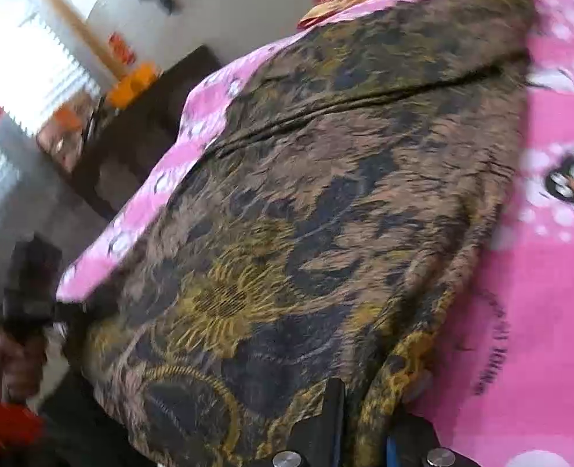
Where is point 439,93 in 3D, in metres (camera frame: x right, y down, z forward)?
(0.107, -0.109, 0.233)

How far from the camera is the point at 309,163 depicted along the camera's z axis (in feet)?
0.86

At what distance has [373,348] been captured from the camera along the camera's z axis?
10.6cm

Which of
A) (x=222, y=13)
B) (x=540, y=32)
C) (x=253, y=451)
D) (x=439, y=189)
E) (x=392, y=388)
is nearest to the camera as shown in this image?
(x=392, y=388)

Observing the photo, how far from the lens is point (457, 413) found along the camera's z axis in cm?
9.3

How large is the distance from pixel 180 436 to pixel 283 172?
0.655 feet

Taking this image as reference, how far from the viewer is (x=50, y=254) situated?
385mm

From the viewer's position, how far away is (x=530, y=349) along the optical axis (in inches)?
3.54

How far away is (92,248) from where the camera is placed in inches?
21.50

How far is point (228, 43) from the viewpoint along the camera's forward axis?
163.8 cm

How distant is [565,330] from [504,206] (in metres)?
0.06

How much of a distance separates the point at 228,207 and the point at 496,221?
0.21 m

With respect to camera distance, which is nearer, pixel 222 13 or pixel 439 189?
pixel 439 189

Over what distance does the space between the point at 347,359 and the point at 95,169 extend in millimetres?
1950

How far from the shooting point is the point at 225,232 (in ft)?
0.85

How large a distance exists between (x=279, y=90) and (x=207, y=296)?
1.114 feet

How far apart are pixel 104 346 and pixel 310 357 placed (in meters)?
0.20

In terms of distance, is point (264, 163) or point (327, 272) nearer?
point (327, 272)

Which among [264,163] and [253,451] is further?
[264,163]

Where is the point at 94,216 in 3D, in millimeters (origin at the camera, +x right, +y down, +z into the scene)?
(-1200, -151, 1974)

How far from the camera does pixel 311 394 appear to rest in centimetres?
11.2

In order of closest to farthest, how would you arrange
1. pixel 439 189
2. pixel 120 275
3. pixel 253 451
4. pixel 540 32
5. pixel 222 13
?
pixel 253 451 < pixel 439 189 < pixel 540 32 < pixel 120 275 < pixel 222 13

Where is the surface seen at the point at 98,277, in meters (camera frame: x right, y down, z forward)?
(-0.261, 0.048, 0.435)
